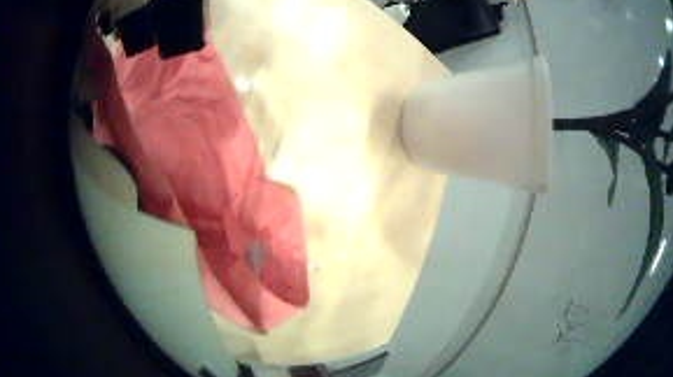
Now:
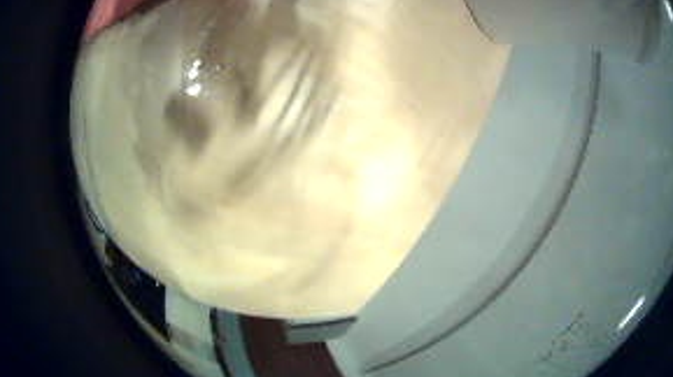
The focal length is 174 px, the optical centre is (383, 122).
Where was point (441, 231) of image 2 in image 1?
[437, 265]
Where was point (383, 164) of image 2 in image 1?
[383, 265]
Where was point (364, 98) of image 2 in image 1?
[369, 246]
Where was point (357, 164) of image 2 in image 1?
[371, 270]
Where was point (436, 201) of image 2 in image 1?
[419, 265]
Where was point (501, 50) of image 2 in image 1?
[444, 166]
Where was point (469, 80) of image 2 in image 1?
[422, 202]
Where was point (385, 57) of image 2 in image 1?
[374, 226]
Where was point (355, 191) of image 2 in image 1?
[373, 280]
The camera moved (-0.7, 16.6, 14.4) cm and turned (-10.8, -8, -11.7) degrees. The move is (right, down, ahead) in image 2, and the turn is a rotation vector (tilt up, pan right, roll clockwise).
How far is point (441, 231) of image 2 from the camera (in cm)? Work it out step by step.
Match in image 1: (437, 265)
Lens distortion: too large to triangulate
Depth by eye ~ 64.9 cm
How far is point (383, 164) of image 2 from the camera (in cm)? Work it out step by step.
Match in image 1: (383, 265)
Lens distortion: too large to triangulate
Depth by eye ~ 16.4 cm
